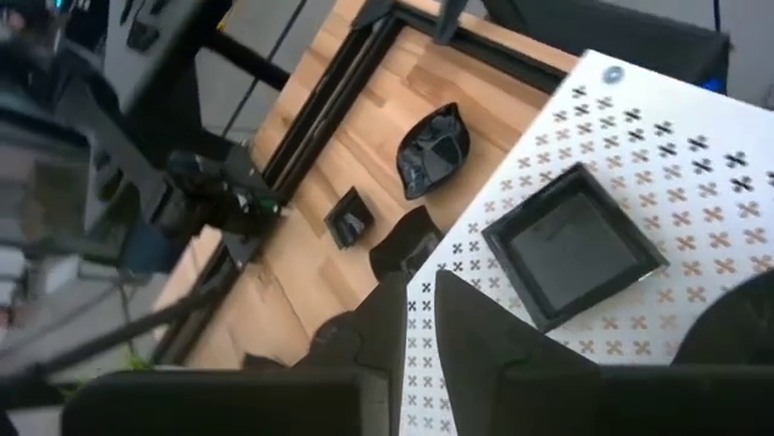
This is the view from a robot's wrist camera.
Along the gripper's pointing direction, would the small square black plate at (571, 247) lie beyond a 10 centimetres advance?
no

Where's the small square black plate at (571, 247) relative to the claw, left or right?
right

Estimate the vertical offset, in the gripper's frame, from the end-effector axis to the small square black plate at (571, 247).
down: 2.4 centimetres

